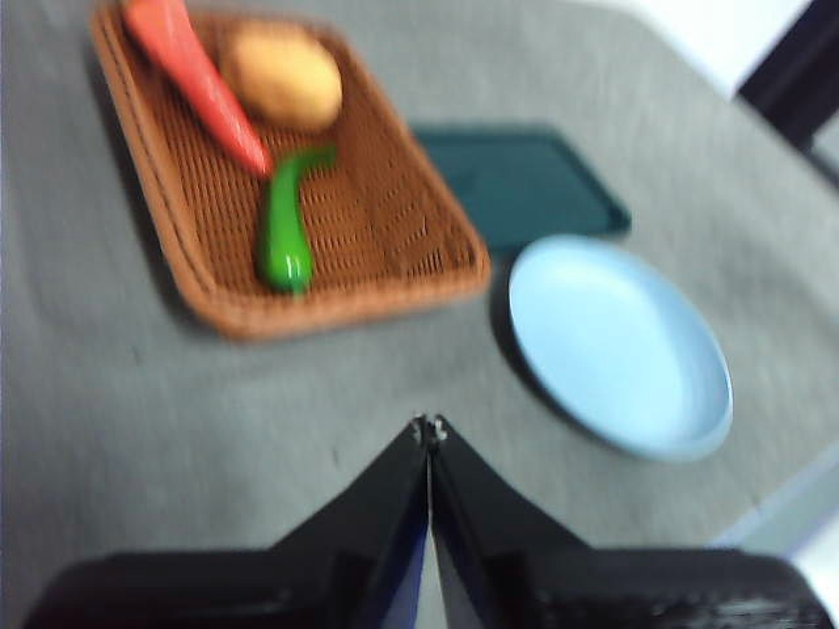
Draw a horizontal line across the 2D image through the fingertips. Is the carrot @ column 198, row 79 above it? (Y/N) Y
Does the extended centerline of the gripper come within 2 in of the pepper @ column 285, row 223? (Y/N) N
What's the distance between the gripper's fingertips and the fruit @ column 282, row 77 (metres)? 0.377 m
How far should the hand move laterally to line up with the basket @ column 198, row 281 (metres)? 0.116 m left
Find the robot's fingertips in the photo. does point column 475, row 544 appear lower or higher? Lower
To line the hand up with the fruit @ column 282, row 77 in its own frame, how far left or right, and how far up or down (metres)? 0.107 m left; 0.081 m up
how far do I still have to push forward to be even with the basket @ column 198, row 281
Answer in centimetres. 17.2 cm
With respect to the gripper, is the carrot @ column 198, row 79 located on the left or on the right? Left
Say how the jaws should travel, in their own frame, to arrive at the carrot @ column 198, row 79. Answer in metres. 0.155 m left; 0.080 m up; 0.317 m forward
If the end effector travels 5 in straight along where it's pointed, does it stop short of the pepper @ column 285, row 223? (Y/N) Y
